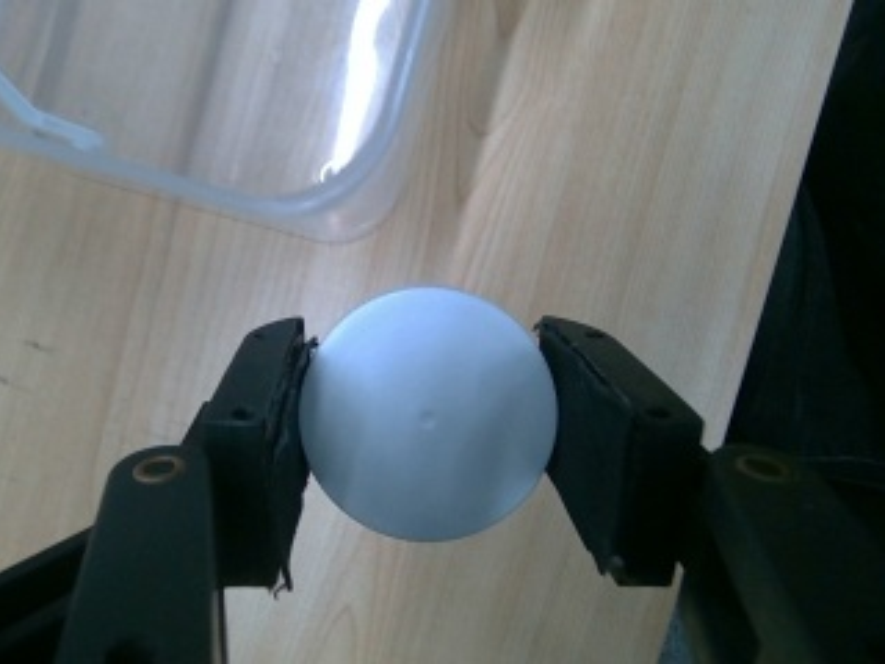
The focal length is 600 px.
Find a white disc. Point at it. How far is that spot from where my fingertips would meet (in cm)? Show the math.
Where the fingertips would meet: at (411, 372), depth: about 11.4 cm
White disc: at (427, 408), depth: about 8.4 cm
Forward = object depth - fingertip depth = 8.4 - 11.4 = -3.0 cm
Right of the fingertips: about 0.0 cm
Down from the fingertips: about 0.3 cm
Straight-line distance = sqrt(forward^2 + right^2 + down^2) = sqrt((-3.0)^2 + 0.0^2 + 0.3^2) = 3.0 cm
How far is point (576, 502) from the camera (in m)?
0.084
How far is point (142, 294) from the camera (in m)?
0.271
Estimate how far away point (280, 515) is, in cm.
7.8
